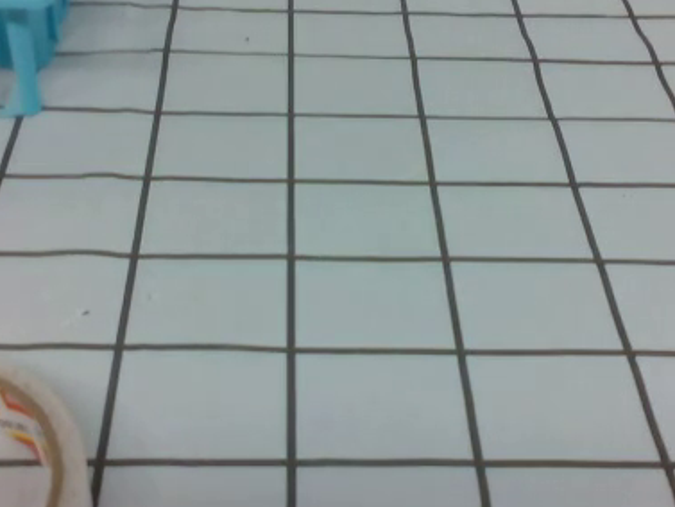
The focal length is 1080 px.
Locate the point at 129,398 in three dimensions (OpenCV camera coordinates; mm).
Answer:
(-55, 38, 285)

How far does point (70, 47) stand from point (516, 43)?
17.5 centimetres

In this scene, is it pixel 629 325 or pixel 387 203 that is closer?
pixel 629 325

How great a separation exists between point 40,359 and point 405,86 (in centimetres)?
18.1

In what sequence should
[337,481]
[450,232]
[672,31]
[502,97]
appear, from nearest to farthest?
[337,481] < [450,232] < [502,97] < [672,31]

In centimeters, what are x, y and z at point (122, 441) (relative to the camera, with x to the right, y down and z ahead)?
(-5.5, 4.8, 27.4)

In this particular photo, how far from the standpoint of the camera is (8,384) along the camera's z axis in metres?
0.259

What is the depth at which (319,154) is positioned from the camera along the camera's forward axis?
372 mm

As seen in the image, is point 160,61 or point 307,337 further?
point 160,61

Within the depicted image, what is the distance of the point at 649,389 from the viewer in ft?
0.981

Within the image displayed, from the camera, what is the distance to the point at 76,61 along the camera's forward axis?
40.7 cm

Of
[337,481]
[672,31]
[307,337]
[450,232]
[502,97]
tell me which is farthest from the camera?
[672,31]

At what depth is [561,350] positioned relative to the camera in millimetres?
308

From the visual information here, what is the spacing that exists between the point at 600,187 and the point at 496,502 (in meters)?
0.139

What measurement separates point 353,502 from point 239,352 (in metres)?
0.058

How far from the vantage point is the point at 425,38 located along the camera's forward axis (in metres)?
0.435

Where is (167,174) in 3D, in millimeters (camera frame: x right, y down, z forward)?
(-56, -26, 358)

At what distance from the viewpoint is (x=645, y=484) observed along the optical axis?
0.274m

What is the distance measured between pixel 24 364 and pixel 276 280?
7.7 cm

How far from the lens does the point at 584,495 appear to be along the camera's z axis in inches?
10.65

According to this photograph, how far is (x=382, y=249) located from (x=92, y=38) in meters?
0.161

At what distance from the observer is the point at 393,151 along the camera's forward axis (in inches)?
14.80

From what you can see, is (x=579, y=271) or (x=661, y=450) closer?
(x=661, y=450)
